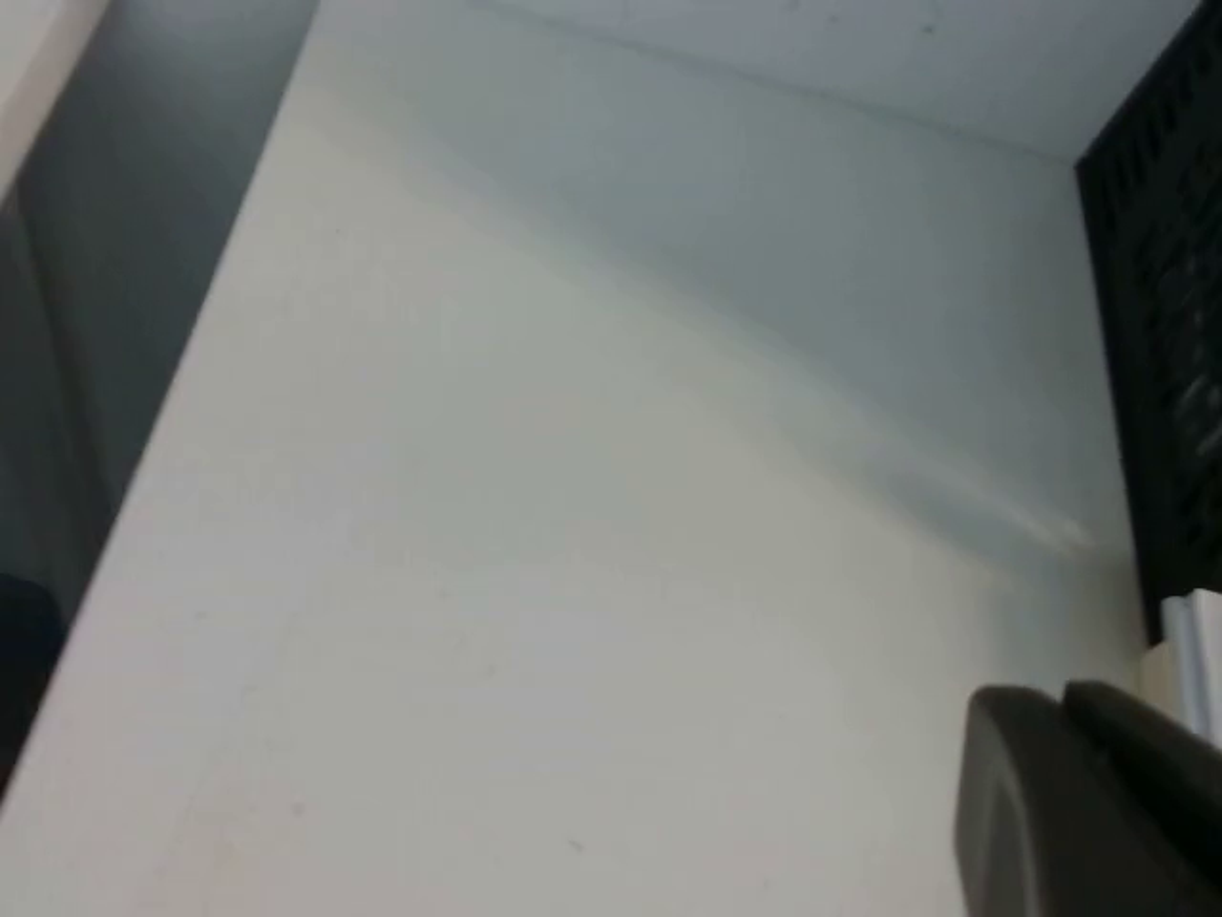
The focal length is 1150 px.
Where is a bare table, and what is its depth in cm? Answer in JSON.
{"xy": [573, 535], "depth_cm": 40.9}
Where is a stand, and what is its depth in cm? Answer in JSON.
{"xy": [1165, 344], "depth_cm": 48.9}
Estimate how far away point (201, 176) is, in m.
0.659
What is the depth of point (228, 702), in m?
0.347
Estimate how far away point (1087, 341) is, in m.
0.533
